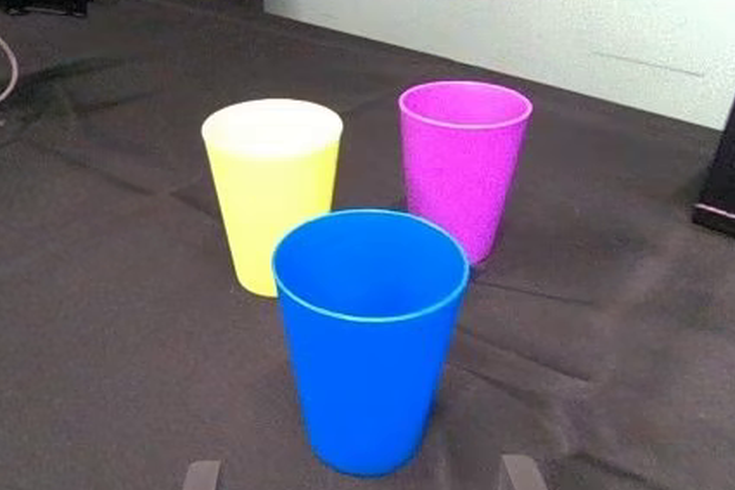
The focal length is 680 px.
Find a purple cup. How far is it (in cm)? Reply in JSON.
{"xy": [462, 128], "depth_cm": 30.6}
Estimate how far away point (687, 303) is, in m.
0.333
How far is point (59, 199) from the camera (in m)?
0.423
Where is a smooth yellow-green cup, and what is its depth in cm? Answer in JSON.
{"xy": [279, 154], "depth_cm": 28.4}
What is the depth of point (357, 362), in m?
0.209
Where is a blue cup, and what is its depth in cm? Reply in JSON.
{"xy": [370, 281], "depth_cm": 26.4}
